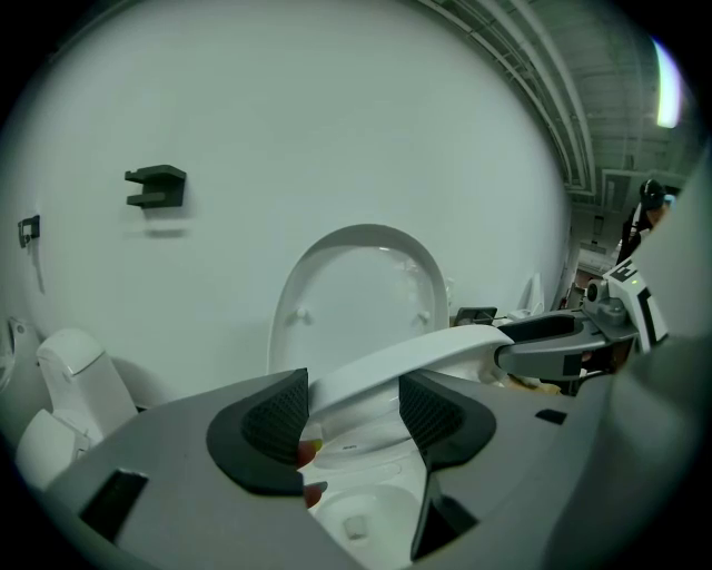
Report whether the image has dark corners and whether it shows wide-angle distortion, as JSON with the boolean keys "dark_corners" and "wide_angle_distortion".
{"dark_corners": true, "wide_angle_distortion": true}

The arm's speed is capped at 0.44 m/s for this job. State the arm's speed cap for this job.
The arm's speed is capped at 0.44 m/s.

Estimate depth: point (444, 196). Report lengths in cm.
57.5 centimeters

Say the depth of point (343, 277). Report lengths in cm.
29.9 centimeters

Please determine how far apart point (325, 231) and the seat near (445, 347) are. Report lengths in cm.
46.0 centimeters

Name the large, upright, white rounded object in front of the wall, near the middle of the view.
a raised toilet lid

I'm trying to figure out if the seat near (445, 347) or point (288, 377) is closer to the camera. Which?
point (288, 377)

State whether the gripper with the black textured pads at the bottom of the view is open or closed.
open

